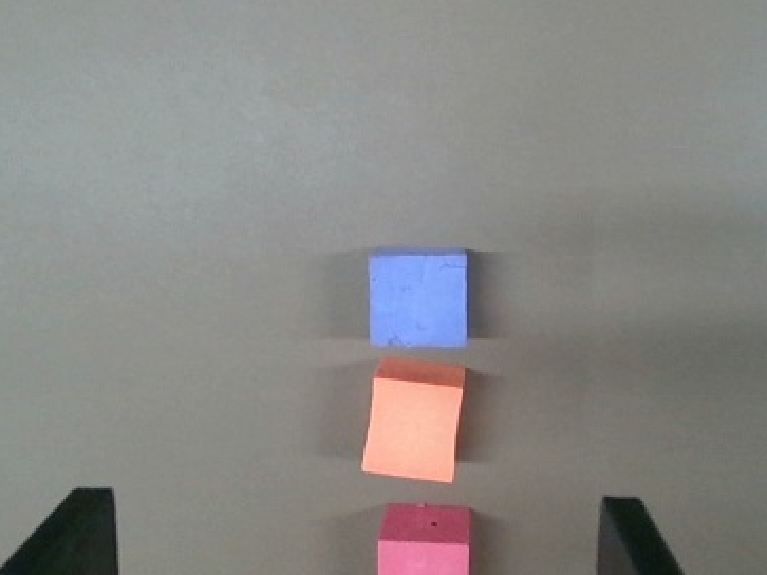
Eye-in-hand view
From the hand's current position, the purple-blue cube seen at column 419, row 286 is to the right.
The depth of the pinkish-red cube seen at column 425, row 540 is 53.7cm.
Looking through the camera, the purple-blue cube seen at column 419, row 286 is about 52.0cm away.
Counting only the direction the gripper points, the orange block seen at column 415, row 394 is ahead of the jaw tips by 35.7cm.
To center on the pinkish-red cube seen at column 425, row 540, the arm must translate right.
